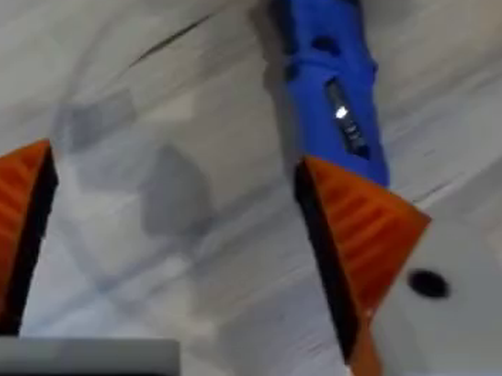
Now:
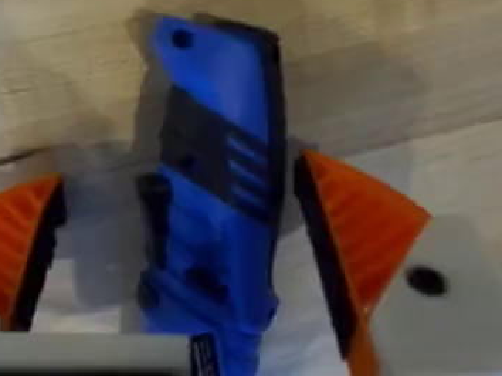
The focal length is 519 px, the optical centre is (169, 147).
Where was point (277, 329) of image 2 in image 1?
[389, 108]
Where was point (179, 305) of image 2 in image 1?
[314, 65]
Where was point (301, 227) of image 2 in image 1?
[382, 31]
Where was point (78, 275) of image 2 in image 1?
[246, 94]
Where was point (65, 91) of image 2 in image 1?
out of view
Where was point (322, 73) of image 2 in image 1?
out of view
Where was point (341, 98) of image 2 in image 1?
out of view
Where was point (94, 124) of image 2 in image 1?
out of view
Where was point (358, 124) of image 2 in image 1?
out of view
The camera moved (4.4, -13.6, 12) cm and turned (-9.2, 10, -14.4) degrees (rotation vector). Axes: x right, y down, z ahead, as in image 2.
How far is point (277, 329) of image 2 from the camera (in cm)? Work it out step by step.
In image 1: (389, 108)
Lens distortion: small
Corrected for the turn = (389, 108) rotated by (9.2, -10, 14.4) degrees = (305, 71)
Parallax in y = 71 - 329 = -258 px
Pixels from centre = 71 - 147 = -76 px
Depth = (focal length · move down - pixels from centre · move ahead) / parallax = (519 · (-13.6) - (-76) · 12) / (-258) = (-7058.4 - (-912)) / (-258) = -6146.4 / (-258) = 23.8 cm
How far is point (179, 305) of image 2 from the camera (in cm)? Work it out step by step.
In image 1: (314, 65)
Lens distortion: small
Corrected for the turn = (314, 65) rotated by (9.2, -10, 14.4) degrees = (250, 10)
Parallax in y = 10 - 305 = -295 px
Pixels from centre = 10 - 147 = -137 px
Depth = (focal length · move down - pixels from centre · move ahead) / parallax = (519 · (-13.6) - (-137) · 12) / (-295) = (-7058.4 - (-1644)) / (-295) = -5414.4 / (-295) = 18.4 cm
